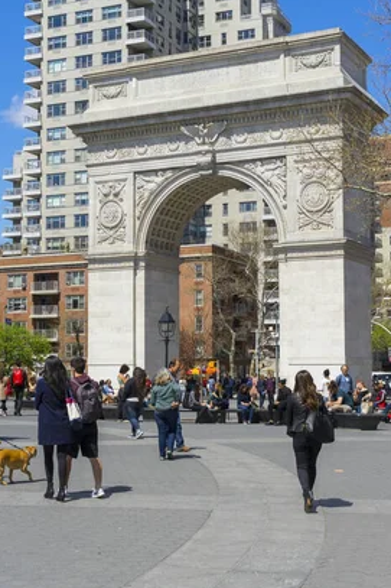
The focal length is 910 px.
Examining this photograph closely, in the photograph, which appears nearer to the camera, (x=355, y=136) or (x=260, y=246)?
(x=355, y=136)

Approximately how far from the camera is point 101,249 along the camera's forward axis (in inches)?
1455

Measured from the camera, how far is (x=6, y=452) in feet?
40.8

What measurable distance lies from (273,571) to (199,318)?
66098 mm

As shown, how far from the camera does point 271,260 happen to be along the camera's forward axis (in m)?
61.6

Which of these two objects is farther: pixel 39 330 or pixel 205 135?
pixel 39 330

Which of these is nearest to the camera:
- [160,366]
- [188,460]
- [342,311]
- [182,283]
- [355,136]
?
[188,460]

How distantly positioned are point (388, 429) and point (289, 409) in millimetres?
15492

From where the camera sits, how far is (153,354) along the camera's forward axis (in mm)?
36947

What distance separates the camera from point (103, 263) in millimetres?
36941

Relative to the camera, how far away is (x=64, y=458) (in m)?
11.0

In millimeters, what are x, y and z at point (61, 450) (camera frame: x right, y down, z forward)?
(-1635, 1899, 11062)

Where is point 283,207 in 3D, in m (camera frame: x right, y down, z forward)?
(3.21, -3.17, 33.36)

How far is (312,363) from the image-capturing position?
32.3 meters

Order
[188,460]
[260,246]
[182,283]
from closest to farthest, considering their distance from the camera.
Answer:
1. [188,460]
2. [260,246]
3. [182,283]

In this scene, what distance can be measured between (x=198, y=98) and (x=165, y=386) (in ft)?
68.8

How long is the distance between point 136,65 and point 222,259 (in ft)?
125

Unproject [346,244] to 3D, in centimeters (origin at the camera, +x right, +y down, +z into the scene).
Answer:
(531, -172, 3208)

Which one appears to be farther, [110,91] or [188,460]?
[110,91]

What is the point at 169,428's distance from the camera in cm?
1580

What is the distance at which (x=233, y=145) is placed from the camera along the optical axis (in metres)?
34.4

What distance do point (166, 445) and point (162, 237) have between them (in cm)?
2192

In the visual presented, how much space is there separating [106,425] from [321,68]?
609 inches
